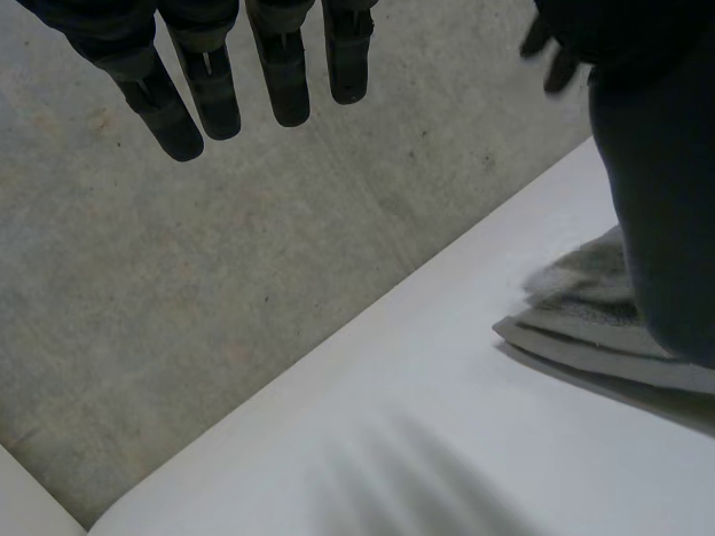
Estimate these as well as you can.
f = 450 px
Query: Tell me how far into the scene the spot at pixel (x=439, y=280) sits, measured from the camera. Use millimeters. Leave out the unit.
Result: 605
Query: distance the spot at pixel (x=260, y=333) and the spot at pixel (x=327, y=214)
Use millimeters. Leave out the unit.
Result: 198
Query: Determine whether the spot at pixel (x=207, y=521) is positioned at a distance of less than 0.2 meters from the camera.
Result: No.
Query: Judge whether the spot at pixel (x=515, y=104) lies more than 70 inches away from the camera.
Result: No.
